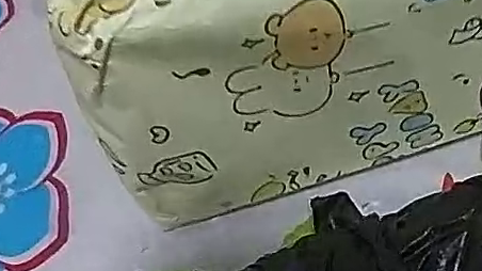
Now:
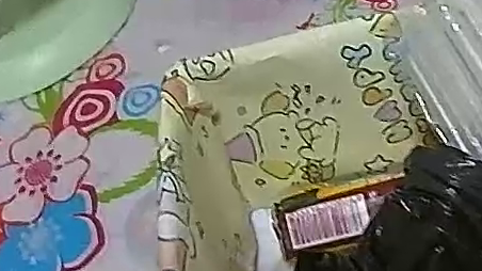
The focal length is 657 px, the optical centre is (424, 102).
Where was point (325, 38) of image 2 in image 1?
out of view
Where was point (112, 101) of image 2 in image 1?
out of view
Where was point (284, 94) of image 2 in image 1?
out of view
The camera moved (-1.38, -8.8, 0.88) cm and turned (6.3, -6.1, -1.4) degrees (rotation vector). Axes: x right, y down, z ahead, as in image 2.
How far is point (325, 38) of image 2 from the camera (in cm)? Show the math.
In image 1: out of view, so can't triangulate
Depth by eye ≈ 24.9 cm
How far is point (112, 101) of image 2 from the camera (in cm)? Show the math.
In image 1: out of view, so can't triangulate
Depth by eye ≈ 37.4 cm
